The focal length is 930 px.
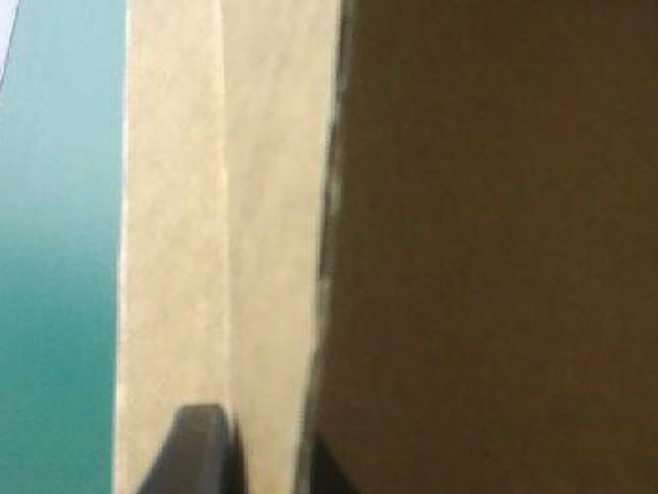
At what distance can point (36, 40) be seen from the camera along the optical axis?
18.79 inches

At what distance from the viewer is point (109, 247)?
0.418 metres

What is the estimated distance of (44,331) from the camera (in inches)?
17.46

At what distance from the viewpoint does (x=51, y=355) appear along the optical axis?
1.437ft

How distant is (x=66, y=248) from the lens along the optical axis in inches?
17.30

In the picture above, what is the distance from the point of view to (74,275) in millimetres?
432

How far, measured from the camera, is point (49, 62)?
1.532ft

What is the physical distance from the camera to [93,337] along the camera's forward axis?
1.373ft
